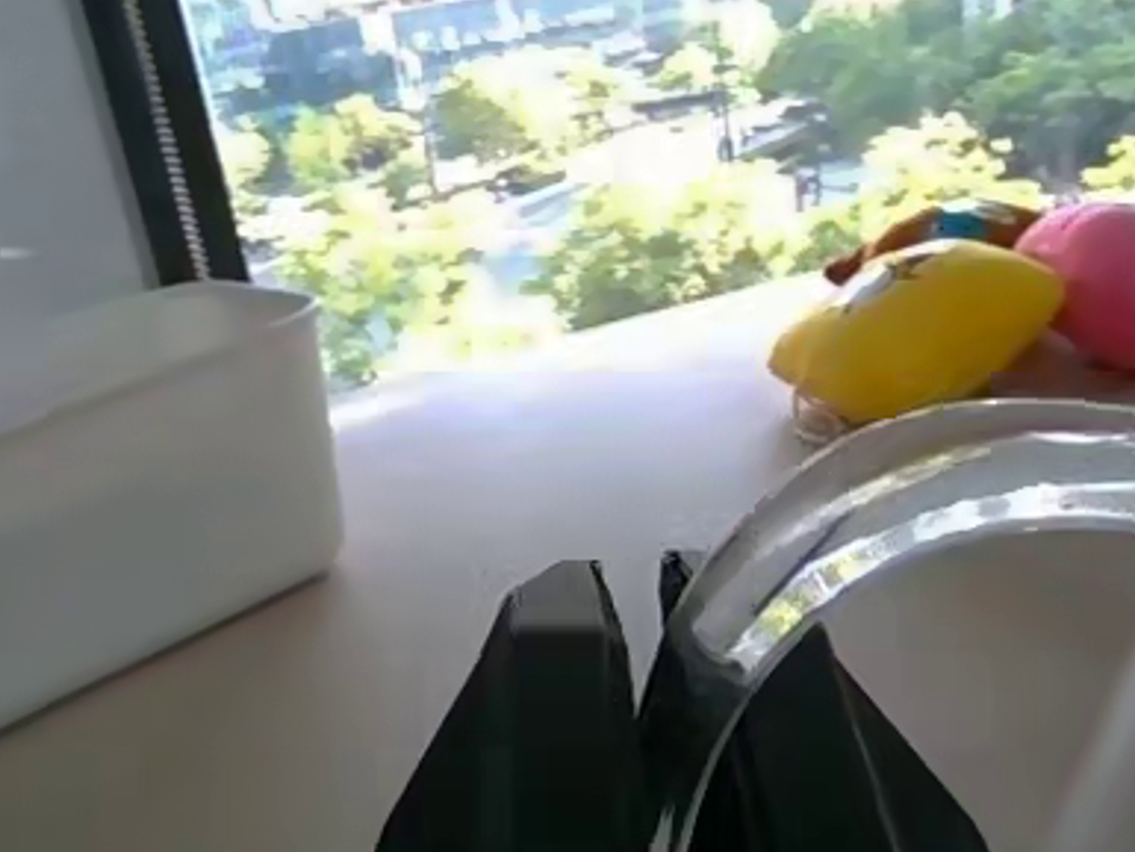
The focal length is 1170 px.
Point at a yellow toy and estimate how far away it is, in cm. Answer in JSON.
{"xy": [941, 313], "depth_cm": 43.9}
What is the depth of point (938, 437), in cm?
7.8
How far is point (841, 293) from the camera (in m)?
0.461
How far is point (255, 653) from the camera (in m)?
0.395
